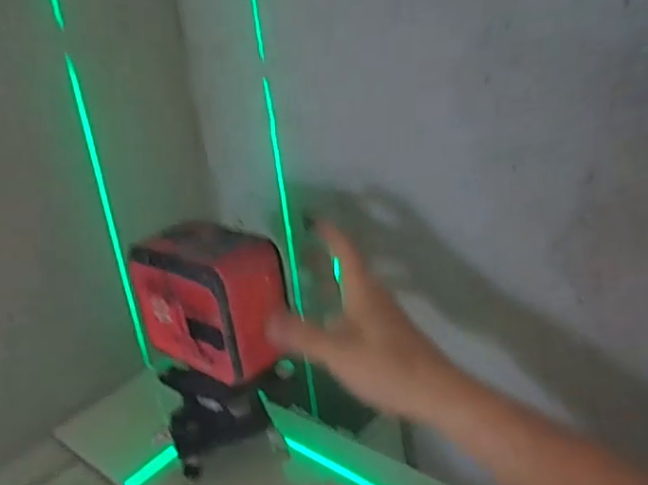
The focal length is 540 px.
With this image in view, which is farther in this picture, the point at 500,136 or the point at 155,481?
the point at 155,481

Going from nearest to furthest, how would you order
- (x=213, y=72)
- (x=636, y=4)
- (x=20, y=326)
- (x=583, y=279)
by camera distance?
(x=636, y=4) < (x=583, y=279) < (x=20, y=326) < (x=213, y=72)

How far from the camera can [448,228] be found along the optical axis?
0.446 meters

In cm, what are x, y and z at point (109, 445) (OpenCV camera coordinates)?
(-22.0, 20.9, 55.1)

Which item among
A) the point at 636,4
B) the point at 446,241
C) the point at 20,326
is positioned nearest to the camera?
the point at 636,4

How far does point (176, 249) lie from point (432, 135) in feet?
0.714

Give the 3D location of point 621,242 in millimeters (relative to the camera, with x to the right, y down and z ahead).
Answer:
(200, 0, 359)

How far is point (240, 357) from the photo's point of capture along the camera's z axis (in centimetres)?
38.7

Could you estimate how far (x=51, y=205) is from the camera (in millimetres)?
519

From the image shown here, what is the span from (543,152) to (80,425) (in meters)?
0.518

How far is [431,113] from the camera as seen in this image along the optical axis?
42.5cm

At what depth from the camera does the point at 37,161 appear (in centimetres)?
50.6

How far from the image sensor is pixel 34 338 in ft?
1.674

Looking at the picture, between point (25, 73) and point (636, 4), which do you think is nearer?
point (636, 4)

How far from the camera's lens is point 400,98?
438 millimetres

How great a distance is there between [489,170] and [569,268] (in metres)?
0.093

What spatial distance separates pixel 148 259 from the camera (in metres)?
0.402

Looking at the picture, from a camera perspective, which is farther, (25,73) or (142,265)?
(25,73)

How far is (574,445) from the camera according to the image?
0.327m

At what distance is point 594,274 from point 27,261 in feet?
1.599

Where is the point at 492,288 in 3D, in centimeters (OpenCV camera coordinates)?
(13.8, 3.8, 43.9)

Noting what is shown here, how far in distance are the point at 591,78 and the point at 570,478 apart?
24.8 centimetres
